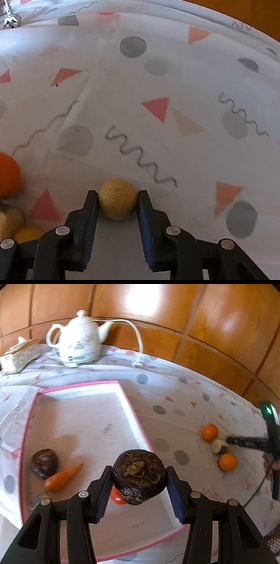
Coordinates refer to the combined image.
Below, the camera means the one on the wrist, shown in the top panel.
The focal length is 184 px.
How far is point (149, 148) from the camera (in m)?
0.140
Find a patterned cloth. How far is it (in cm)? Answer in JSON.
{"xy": [210, 87], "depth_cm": 16.3}
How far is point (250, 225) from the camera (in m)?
0.106
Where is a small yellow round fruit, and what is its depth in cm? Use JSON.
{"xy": [117, 204], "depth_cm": 10.4}
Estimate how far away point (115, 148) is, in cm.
14.1
